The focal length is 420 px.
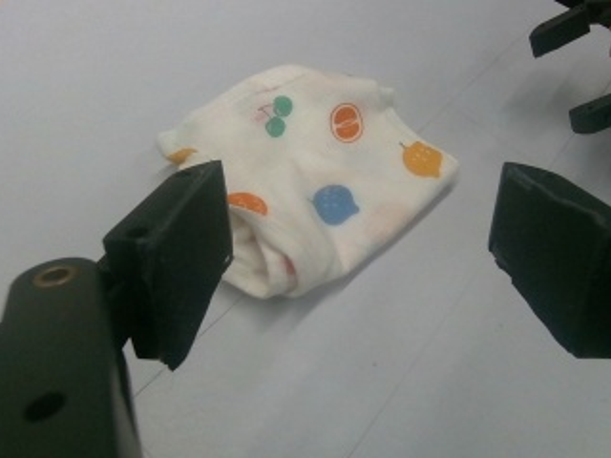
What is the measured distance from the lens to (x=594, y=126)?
0.826 feet

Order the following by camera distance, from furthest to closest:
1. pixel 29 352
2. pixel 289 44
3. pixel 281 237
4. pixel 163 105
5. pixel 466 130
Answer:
pixel 289 44
pixel 466 130
pixel 163 105
pixel 281 237
pixel 29 352

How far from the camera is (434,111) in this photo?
31.8cm

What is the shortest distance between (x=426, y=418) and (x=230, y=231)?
5.95 inches

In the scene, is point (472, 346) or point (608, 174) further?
point (608, 174)

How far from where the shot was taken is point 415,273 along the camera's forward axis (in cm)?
24.3

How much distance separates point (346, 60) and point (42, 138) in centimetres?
22.3

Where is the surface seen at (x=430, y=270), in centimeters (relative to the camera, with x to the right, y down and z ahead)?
(7.6, 2.5, 24.5)

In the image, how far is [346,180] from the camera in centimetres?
25.5

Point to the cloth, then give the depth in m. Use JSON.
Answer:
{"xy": [310, 180], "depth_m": 0.253}

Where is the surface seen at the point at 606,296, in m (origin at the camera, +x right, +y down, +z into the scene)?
(0.058, 0.013, 0.075)

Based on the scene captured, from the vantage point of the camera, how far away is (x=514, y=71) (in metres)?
0.36

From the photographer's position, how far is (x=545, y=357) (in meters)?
0.22

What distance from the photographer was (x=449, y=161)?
26.7 centimetres

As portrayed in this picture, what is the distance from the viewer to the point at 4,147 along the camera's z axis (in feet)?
0.84

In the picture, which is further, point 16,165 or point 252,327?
point 16,165

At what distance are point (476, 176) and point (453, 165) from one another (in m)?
0.03
